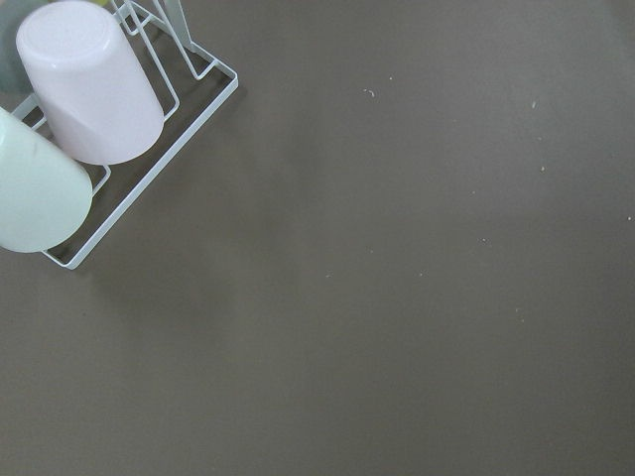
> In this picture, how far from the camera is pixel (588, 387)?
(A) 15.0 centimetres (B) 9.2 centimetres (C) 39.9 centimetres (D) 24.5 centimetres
(C) 39.9 centimetres
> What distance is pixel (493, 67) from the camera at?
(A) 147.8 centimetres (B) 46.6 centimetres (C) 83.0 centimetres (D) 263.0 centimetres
(B) 46.6 centimetres
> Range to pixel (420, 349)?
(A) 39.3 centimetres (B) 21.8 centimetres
(A) 39.3 centimetres
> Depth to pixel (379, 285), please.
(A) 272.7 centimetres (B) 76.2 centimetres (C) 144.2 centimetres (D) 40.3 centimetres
(D) 40.3 centimetres
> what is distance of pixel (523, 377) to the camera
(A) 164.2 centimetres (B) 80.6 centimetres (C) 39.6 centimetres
(C) 39.6 centimetres
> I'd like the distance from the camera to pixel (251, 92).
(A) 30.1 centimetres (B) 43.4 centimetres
(B) 43.4 centimetres
